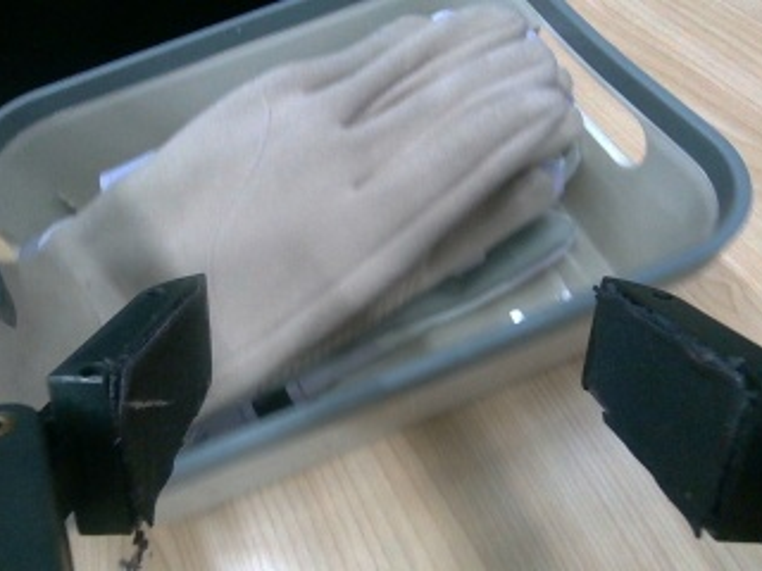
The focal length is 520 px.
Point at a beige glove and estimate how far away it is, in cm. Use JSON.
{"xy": [303, 196], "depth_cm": 16.5}
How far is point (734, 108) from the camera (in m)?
0.289
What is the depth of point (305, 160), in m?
0.167
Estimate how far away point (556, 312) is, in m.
0.150
